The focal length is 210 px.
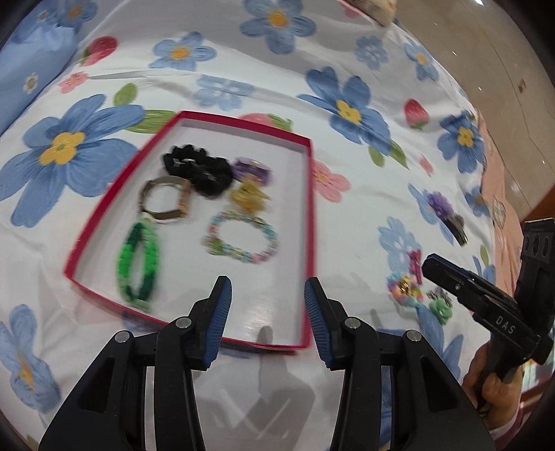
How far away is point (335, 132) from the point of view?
387mm

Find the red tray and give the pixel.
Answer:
[311,222]

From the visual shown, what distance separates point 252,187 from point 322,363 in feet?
0.594

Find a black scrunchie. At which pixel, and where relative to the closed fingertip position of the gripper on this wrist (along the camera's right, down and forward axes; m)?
[199,170], offset (-0.076, -0.100, 0.098)

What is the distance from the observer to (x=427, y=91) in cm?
44.1

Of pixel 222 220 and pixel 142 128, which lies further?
pixel 142 128

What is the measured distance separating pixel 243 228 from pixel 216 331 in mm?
145

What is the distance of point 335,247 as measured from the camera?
0.779ft

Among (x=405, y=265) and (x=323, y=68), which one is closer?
(x=405, y=265)

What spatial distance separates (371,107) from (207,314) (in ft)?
2.122

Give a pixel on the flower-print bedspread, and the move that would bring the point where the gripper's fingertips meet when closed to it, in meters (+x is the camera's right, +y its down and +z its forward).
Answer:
[243, 87], offset (-0.047, -0.309, 0.219)

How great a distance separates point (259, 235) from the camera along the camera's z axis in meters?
0.218

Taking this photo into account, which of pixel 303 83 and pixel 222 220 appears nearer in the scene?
pixel 222 220

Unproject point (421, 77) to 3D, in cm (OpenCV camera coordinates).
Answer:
(48.9, -47.8, 41.2)

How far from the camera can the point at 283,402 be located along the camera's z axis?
12.3cm

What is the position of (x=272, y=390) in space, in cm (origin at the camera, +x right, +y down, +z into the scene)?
(0.4, 12.2, 12.8)

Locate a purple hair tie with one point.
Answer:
(252,168)

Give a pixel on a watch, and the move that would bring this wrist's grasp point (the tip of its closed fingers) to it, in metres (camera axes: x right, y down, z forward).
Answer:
(168, 203), offset (-0.106, -0.061, 0.081)

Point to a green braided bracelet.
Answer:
(139, 264)

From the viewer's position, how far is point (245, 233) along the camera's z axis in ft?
0.707

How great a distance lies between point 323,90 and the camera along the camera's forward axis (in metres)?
0.442

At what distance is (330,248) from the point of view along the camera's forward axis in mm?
234

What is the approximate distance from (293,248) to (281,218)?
39 millimetres
